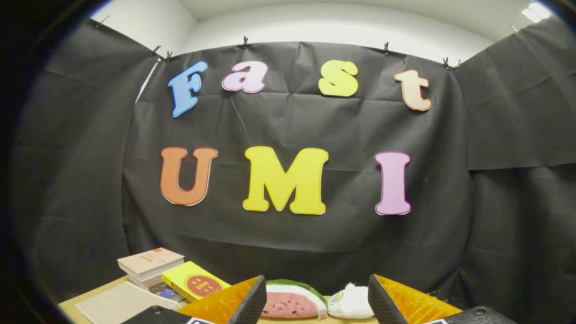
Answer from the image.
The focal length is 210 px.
Operator: Camera distance of the watermelon-slice toy at pixel x=292, y=301, in mm?
Robot: 483 millimeters
Operator: Is point x=363, y=145 located more distant from the camera compared to the white soft toy at pixel x=352, y=302?
Robot: Yep
Operator: Say how far the yellow book at pixel x=195, y=281 is from the white soft toy at pixel x=352, y=302. Give it in mm.
Robot: 522 millimeters
Operator: Is the yellow book at pixel x=195, y=281 more distant from the camera than 290 millimeters?
Robot: Yep
Operator: Can you tell me whether point x=290, y=294 or point x=348, y=271 is closer to the camera?
Robot: Point x=290, y=294
Operator: I want to know how far point x=263, y=143 is from the camera. Give it in mm.
Robot: 928 millimeters
Operator: Along the viewing direction, how far away is point x=191, y=77, in mm?
Robot: 1087 millimeters
